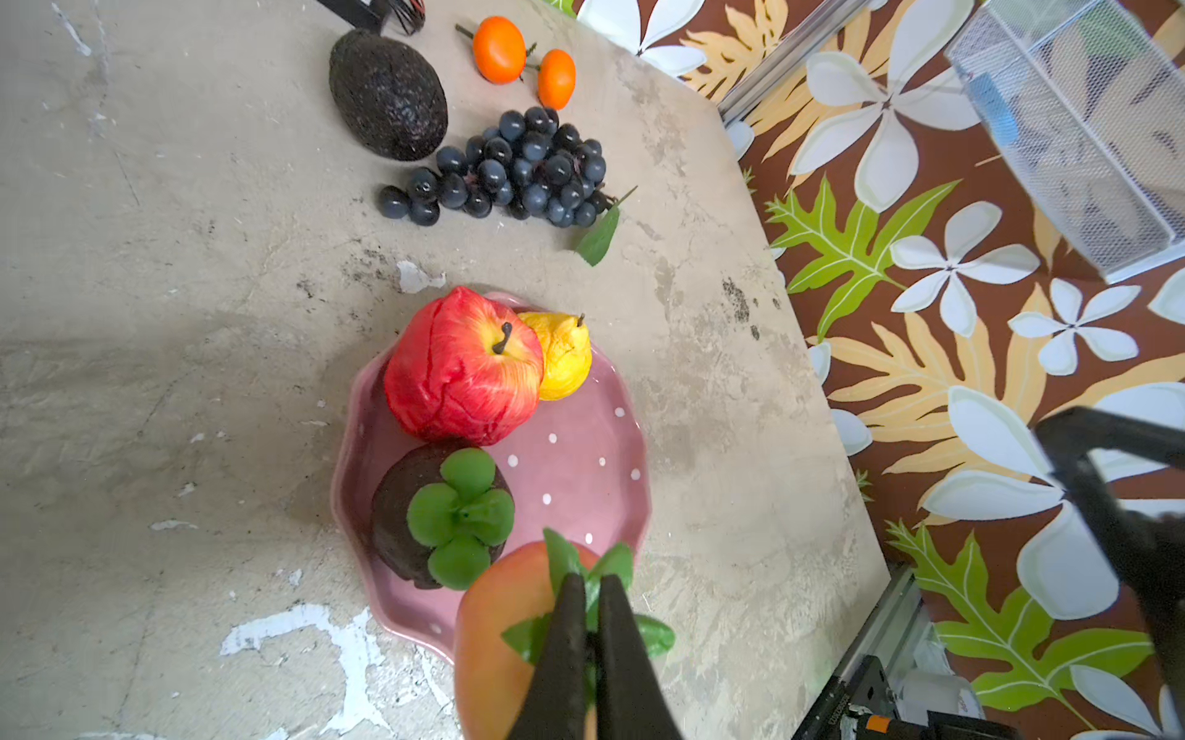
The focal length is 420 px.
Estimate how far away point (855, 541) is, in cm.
51.4
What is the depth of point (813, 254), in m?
0.664
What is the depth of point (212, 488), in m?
0.173
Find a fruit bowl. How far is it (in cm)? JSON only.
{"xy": [569, 460], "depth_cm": 27.6}
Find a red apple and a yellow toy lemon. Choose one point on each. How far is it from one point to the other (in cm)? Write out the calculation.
Red apple: at (463, 376), depth ~ 17.4 cm
Yellow toy lemon: at (561, 330), depth ~ 23.1 cm
Difference in the image plane ~ 4.4 cm
Depth difference = 23.1 - 17.4 = 5.7 cm
Straight-line distance = sqrt(difference in the image plane**2 + depth difference**2) = sqrt(4.4**2 + 5.7**2) = 7.2 cm
